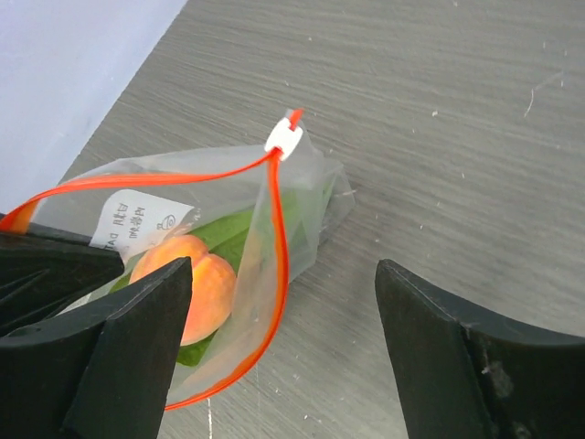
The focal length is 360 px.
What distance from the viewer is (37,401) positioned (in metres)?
0.06

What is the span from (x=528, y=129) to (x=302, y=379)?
31.0 cm

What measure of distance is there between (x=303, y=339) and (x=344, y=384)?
0.05 metres

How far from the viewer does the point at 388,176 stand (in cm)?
36.3

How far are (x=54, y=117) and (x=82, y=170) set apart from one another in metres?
0.10

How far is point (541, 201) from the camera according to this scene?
0.996 ft

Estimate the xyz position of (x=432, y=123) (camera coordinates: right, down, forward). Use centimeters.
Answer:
(14.8, -10.3, 36.4)

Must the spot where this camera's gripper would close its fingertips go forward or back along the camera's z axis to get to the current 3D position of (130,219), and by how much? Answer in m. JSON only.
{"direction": "forward", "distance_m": 0.041}

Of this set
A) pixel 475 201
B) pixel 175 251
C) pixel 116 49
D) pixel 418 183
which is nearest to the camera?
pixel 175 251

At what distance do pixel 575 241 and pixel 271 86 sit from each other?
14.23 inches

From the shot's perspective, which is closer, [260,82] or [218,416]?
[218,416]

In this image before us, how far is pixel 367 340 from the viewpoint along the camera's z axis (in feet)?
1.04

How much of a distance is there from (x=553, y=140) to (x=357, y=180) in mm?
176

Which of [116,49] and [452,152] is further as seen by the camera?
[116,49]

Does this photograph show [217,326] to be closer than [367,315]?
Yes

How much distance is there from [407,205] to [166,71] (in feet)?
1.39

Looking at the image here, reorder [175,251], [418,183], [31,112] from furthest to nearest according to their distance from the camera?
[31,112] > [418,183] > [175,251]

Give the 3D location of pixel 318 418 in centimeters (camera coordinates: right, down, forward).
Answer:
(2.7, 17.0, 31.1)

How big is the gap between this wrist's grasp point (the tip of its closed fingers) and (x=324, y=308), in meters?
0.20

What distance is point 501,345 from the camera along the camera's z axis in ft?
0.21

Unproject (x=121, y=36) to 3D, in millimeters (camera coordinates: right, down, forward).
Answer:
(-274, -308, 584)

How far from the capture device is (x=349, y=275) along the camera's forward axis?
343mm

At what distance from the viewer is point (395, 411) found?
11.48 inches

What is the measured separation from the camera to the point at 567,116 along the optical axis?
1.047 ft

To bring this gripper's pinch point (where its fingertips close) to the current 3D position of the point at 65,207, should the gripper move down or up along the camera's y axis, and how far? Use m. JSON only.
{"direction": "up", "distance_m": 0.025}

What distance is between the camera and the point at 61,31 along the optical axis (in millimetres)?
518

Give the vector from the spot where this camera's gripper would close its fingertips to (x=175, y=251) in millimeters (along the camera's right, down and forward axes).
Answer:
(-68, 0, 75)
